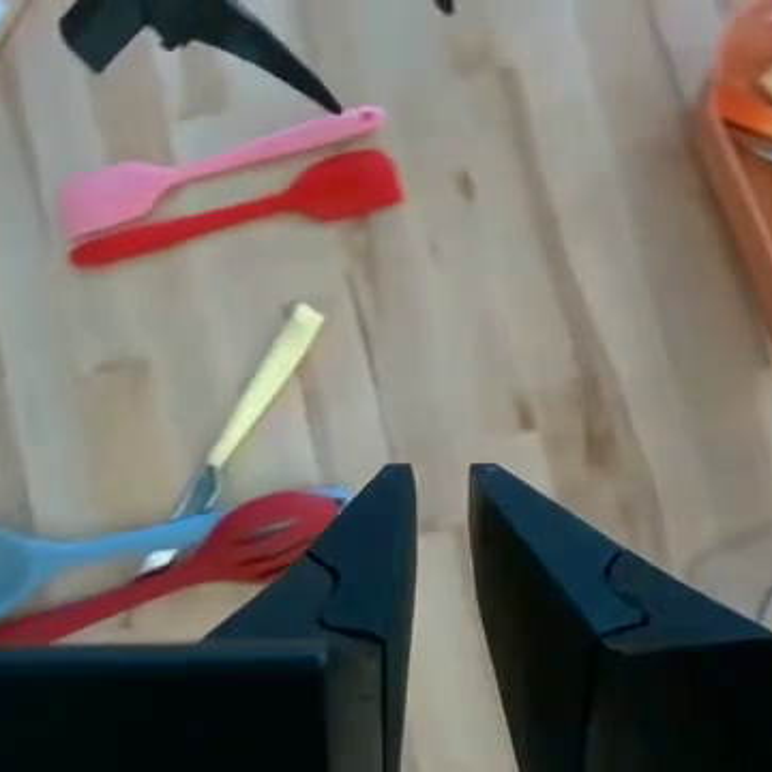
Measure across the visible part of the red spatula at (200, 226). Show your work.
Real span ≈ 20.6 cm
Endpoints: (74, 261), (394, 173)
Span in pixels = √((394 − 74)² + (261 − 173)²) = 332 px
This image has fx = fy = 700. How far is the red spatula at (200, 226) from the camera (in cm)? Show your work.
Distance from the camera = focal length × real span ÷ span in pixels = 700 × 20.6 ÷ 332 = 43.4 cm
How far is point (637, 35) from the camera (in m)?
0.43
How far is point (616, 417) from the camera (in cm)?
41.7
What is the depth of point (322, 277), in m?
0.43
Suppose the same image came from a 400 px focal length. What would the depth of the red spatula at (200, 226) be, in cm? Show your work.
Distance from the camera = focal length × real span ÷ span in pixels = 400 × 20.6 ÷ 332 = 24.8 cm
